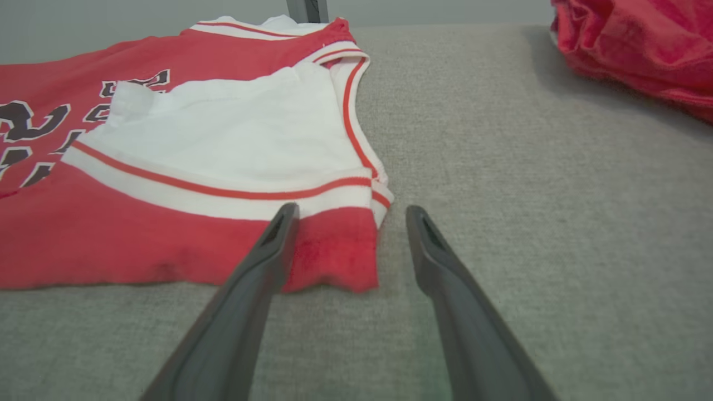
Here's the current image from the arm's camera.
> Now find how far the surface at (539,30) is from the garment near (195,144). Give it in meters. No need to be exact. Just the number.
0.30
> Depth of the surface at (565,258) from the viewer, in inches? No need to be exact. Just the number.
4
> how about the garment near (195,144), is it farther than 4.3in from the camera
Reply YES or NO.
YES
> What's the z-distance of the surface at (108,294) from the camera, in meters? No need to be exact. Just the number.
0.10
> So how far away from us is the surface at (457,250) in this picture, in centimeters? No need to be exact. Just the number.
11
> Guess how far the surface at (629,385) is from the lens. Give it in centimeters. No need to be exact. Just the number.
8
